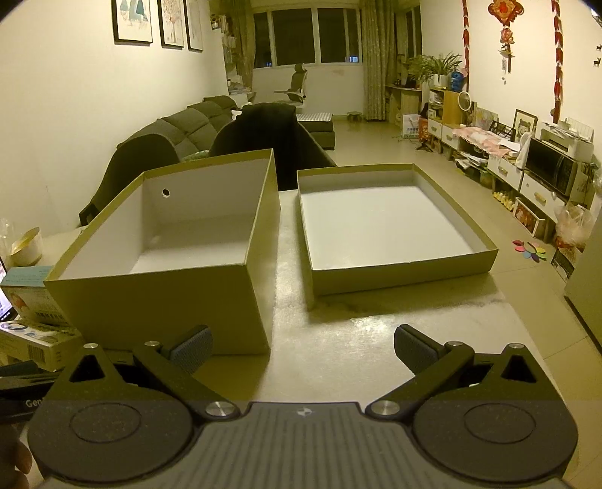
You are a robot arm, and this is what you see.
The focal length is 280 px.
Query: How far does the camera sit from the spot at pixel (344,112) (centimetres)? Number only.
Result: 421.9
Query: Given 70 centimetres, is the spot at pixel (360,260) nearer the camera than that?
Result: yep
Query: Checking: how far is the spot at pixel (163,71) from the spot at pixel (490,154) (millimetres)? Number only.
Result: 2676
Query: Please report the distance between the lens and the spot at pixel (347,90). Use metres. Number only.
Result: 3.994
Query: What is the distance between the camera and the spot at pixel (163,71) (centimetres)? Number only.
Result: 161.4
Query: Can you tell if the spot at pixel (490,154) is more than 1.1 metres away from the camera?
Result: yep
